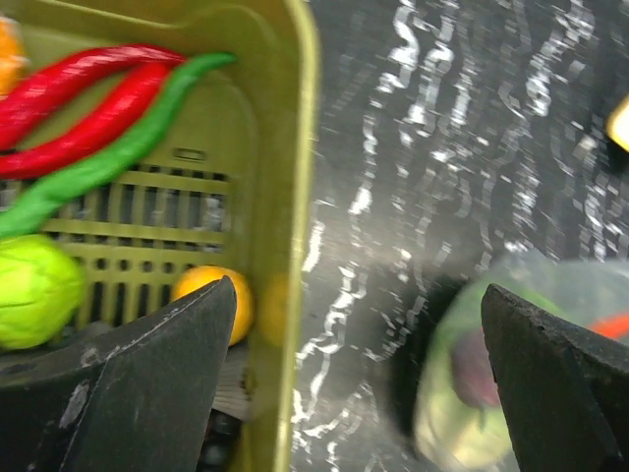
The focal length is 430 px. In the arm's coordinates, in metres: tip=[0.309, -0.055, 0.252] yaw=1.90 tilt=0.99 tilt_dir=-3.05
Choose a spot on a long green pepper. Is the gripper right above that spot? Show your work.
Long green pepper: at (64, 186)
Spot straight below the gripper: (273, 281)
Offset right in the picture ≈ -0.148 m
Offset up in the picture ≈ 0.068 m
Picture right, in the arm's axes = (cos(yaw), sin(yaw)) = (cos(1.90), sin(1.90)) = (-0.323, 0.946)
Picture up, in the arm's axes = (-sin(yaw), cos(yaw)) = (-0.946, -0.323)
Move = offset right × picture right + offset up × picture up = -0.148 × (-0.323, 0.946) + 0.068 × (-0.946, -0.323) = (-0.017, -0.162) m
New position = tip + move = (0.309, -0.055) + (-0.017, -0.162) = (0.292, -0.217) m
Length of the move = √((-0.017)² + (-0.162)²) = 0.163 m
Lined up (within 0.02 m)? 0.163 ≥ 0.02, so no
